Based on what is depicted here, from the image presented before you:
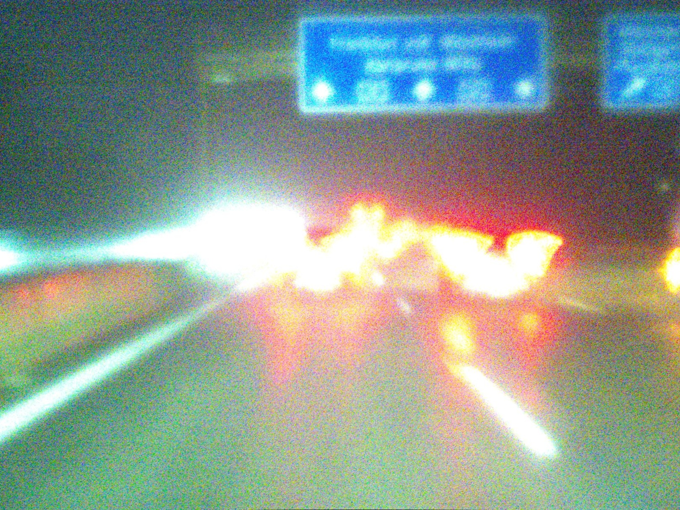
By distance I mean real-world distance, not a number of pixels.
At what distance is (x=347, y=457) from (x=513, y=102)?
4508cm

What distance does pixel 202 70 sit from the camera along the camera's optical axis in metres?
54.1

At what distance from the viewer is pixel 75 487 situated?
861 centimetres

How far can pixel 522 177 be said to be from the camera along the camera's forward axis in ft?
178

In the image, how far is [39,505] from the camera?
26.6 feet

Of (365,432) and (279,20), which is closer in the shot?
(365,432)

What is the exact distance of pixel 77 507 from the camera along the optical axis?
8048 millimetres

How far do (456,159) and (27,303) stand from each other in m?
38.2

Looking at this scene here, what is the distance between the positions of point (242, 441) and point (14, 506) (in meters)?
2.32

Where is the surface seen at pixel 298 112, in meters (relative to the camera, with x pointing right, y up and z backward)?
(-1.55, 5.23, -53.77)

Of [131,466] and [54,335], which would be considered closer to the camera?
[131,466]

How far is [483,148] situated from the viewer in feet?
177

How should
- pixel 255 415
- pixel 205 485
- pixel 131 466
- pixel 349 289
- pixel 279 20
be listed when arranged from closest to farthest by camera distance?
pixel 205 485, pixel 131 466, pixel 255 415, pixel 349 289, pixel 279 20

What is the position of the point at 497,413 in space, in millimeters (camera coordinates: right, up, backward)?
(1325, -1318, -12196)

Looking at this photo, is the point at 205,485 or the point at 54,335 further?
the point at 54,335

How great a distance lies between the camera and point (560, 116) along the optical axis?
53.8m

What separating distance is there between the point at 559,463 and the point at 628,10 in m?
45.7

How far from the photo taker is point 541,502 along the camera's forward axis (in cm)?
827

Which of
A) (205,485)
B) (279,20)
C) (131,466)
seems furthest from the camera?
(279,20)

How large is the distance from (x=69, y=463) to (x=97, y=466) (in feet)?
0.62

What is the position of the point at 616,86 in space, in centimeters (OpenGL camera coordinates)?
(1025, 618, -5378)

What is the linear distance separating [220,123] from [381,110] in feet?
19.6

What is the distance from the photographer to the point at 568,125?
5373 centimetres
